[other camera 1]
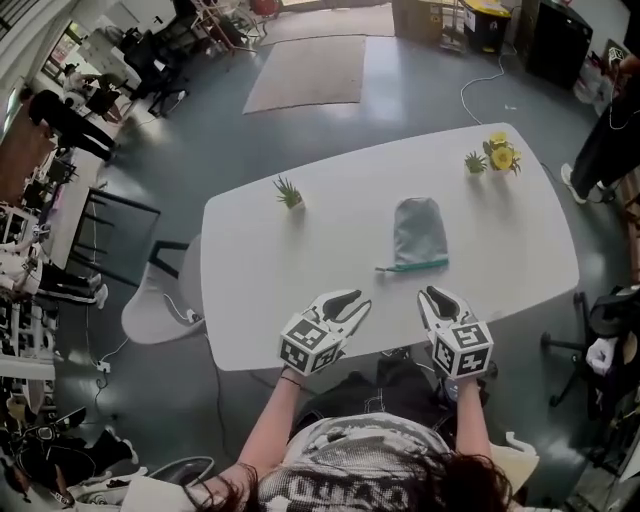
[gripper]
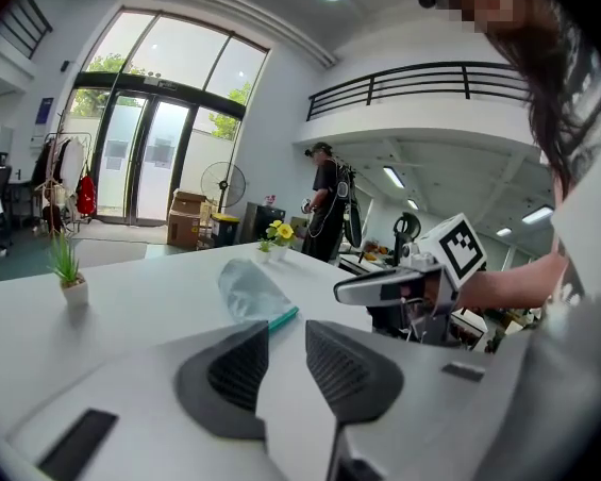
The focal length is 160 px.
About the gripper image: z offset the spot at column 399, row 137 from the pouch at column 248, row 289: 1.91 metres.
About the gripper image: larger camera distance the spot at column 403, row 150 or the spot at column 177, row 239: The spot at column 403, row 150.
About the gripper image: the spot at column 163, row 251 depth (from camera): 1.73 metres.
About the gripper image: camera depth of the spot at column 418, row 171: 3.14 metres.
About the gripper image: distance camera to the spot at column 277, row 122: 2.93 metres.
